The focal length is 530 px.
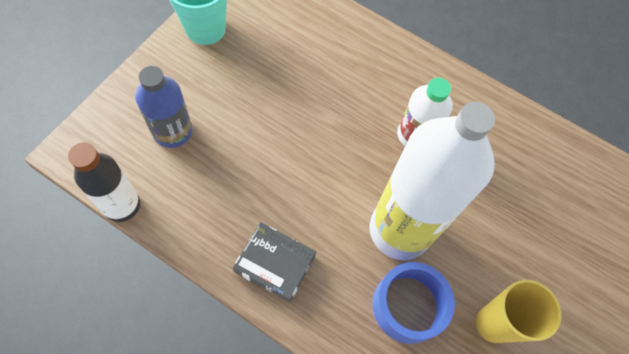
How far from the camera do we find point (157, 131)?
2.362 ft

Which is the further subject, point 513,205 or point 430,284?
point 513,205

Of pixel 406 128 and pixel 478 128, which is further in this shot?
pixel 406 128

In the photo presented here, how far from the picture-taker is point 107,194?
0.630 meters

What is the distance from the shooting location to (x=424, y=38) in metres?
2.054

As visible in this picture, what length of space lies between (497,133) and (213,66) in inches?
17.72

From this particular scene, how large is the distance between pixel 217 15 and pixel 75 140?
0.898ft

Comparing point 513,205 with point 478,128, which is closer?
point 478,128

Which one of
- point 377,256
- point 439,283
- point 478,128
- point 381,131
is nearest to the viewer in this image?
point 478,128

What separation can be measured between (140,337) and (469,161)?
1.349 m

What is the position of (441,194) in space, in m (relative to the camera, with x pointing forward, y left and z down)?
(0.503, -0.122, 0.016)

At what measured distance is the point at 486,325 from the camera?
64.8 cm

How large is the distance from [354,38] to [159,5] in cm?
142.7

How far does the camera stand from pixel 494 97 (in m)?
0.831

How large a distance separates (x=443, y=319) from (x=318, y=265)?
17.5 cm

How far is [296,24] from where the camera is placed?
866mm

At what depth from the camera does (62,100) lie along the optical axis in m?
1.853

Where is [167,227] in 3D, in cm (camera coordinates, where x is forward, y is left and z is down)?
(71.5, 20.0, 6.9)

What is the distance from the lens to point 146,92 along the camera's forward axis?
25.95 inches

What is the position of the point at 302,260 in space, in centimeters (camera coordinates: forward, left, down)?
(68.3, 1.5, 10.9)

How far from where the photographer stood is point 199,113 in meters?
0.789

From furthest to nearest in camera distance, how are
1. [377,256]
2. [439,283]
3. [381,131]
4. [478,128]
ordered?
[381,131]
[377,256]
[439,283]
[478,128]

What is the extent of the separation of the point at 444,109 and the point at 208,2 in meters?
0.416
